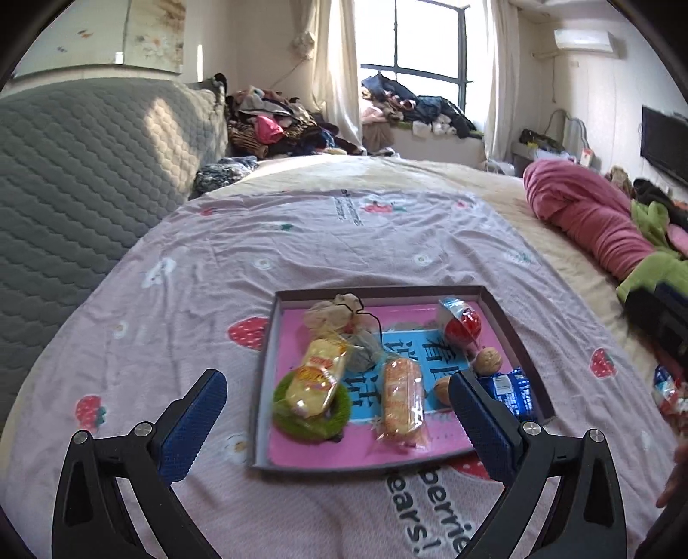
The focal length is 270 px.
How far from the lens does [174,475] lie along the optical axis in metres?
0.056

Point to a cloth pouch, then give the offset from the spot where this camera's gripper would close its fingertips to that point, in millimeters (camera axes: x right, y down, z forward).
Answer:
[338, 314], offset (-2, -13, 160)

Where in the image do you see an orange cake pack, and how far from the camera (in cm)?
(401, 402), 22.3 cm

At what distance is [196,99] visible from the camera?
0.908 metres

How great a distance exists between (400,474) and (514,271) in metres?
0.421

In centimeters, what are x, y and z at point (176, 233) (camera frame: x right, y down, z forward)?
(-38.9, -14.6, 53.6)

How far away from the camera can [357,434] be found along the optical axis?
227mm

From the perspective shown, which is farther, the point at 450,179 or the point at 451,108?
the point at 451,108

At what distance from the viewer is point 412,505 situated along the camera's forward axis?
6.68 inches

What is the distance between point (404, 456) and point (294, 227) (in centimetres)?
47.4

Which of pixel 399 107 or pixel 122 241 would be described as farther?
pixel 399 107

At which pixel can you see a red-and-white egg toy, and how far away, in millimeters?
[462,327], 274 millimeters

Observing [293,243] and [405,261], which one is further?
[293,243]

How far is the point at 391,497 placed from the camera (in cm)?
17.9

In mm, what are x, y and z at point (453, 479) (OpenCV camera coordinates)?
(104, 169, 184)

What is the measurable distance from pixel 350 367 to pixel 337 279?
0.525ft

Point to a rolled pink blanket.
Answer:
(588, 219)

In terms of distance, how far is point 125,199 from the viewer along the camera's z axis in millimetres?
541

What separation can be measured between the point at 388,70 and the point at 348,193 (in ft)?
9.450

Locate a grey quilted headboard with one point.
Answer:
(78, 181)

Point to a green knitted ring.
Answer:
(308,426)

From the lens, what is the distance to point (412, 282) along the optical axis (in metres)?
0.398

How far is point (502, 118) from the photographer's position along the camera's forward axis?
1931 mm
